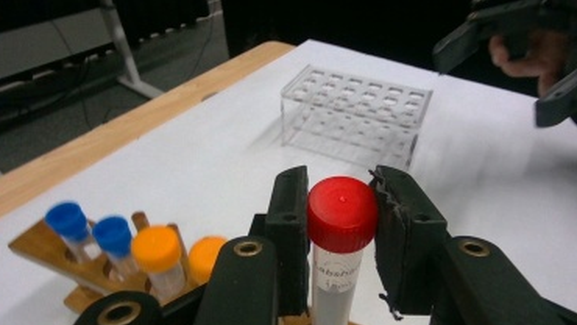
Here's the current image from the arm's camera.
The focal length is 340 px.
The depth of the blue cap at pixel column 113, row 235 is 16.8 cm.
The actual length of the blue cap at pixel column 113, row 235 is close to 2.2 cm.
